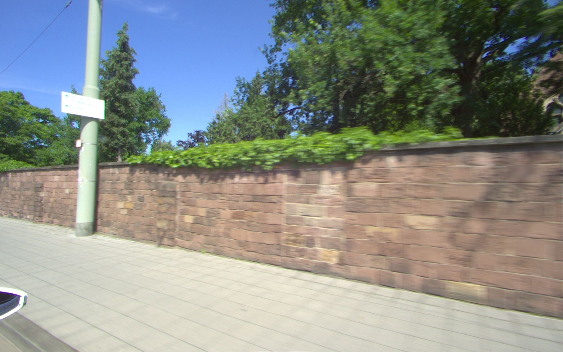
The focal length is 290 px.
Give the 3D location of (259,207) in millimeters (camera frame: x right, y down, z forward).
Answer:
(-413, 460, 5244)

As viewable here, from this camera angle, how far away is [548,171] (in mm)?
3192

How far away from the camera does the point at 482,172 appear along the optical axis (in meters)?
3.50

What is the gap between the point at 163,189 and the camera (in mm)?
6770

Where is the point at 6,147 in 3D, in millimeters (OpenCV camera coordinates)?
(-32761, -3850, 34264)

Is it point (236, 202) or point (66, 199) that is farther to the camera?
point (66, 199)

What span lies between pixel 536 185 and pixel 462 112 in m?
10.9

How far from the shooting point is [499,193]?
3424mm

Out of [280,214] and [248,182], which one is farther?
[248,182]

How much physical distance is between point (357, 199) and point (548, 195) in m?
2.11

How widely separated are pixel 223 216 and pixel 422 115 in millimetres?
5668

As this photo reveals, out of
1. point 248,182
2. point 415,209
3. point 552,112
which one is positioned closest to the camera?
point 415,209

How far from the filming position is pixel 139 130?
40714 millimetres

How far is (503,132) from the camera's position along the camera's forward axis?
1795cm

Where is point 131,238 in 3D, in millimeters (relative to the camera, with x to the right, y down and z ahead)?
(-3827, 1414, 7345)

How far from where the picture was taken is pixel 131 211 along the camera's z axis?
7379 millimetres

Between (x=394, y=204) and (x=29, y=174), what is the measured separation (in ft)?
44.0

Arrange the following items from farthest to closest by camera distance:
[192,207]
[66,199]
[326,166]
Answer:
[66,199] > [192,207] > [326,166]

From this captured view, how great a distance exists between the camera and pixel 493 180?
343 centimetres

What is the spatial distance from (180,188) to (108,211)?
9.93 feet

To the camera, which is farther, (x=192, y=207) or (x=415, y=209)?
(x=192, y=207)

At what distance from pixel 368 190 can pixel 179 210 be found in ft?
13.9

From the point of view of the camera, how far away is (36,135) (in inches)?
1582
